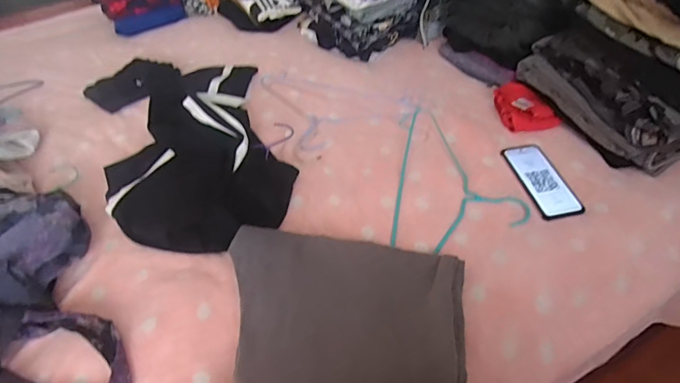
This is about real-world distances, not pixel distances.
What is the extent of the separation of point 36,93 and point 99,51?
0.231 meters

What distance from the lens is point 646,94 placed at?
69.8cm

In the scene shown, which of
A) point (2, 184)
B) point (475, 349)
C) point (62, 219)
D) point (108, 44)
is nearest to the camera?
point (475, 349)

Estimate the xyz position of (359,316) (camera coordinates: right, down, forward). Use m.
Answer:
(0.025, 0.159, 0.550)

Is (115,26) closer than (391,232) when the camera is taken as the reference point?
No

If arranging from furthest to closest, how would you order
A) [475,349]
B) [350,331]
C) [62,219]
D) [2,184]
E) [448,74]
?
[448,74], [2,184], [62,219], [475,349], [350,331]

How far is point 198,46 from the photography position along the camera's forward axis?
1.157 m

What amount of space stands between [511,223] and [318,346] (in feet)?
1.234

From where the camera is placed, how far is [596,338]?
0.655 metres

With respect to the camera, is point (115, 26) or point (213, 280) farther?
point (115, 26)

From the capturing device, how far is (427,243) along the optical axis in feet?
2.243

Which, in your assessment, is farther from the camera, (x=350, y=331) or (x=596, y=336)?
(x=596, y=336)

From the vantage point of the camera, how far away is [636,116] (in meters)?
0.715

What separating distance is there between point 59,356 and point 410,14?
1006 millimetres

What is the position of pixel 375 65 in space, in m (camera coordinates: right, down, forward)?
(0.087, -0.306, 1.046)

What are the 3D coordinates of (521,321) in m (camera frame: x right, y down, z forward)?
(0.263, 0.187, 0.620)

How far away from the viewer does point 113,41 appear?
49.11 inches

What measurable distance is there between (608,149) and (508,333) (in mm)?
407

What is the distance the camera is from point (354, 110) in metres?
0.936

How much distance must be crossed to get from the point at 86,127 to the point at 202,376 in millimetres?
647

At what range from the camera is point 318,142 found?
87.1 centimetres

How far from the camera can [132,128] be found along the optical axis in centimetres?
93.0

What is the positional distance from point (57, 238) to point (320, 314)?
0.435 meters
